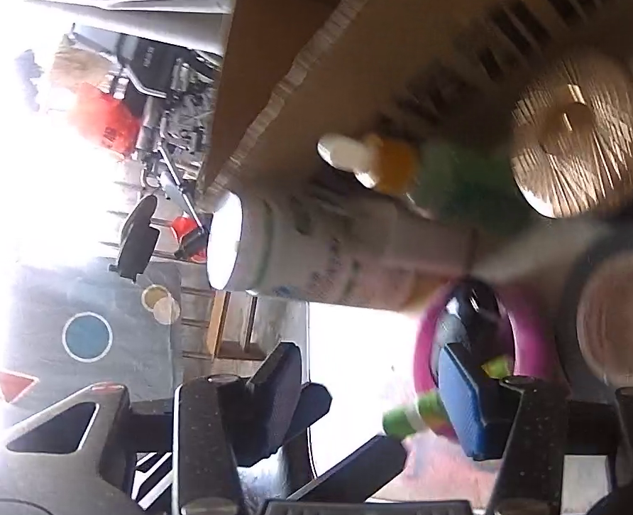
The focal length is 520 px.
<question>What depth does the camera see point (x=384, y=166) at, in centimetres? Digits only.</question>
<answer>21.8</answer>
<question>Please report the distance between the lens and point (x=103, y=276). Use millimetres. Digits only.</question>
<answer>2333</answer>
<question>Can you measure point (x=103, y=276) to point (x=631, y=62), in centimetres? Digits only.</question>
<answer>242.7</answer>
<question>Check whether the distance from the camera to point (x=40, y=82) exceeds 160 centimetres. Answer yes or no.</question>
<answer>yes</answer>
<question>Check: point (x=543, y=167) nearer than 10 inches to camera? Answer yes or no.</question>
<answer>yes</answer>
